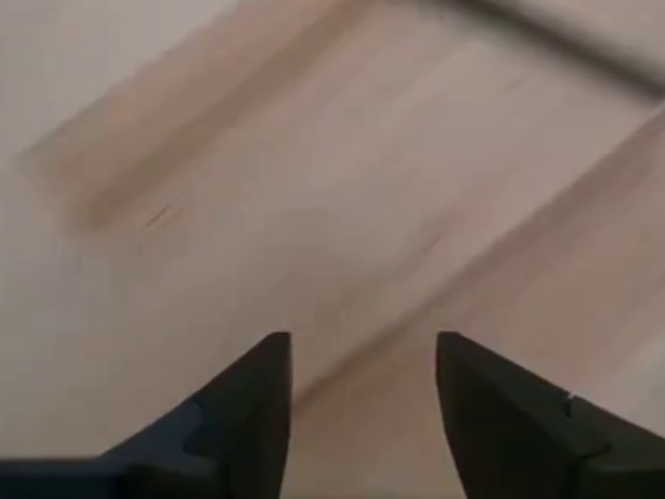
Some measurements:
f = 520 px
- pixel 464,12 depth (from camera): 15.2 centimetres
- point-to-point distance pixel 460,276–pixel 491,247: 1.2 centimetres
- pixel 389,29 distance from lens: 14.9 centimetres
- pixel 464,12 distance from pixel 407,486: 13.3 centimetres
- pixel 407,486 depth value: 13.7 centimetres
